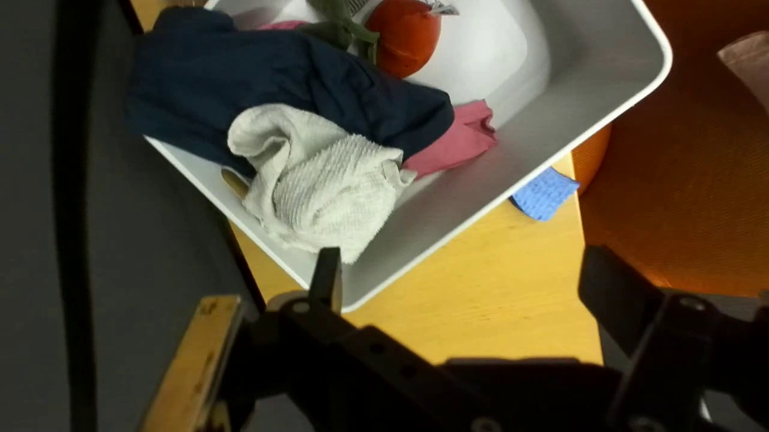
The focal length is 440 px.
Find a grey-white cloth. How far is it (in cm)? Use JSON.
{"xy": [325, 186], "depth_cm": 42.0}
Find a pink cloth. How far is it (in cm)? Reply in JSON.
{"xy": [456, 140], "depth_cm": 49.4}
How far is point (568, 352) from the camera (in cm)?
64.8
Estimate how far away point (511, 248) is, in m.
0.592
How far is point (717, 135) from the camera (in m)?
0.628
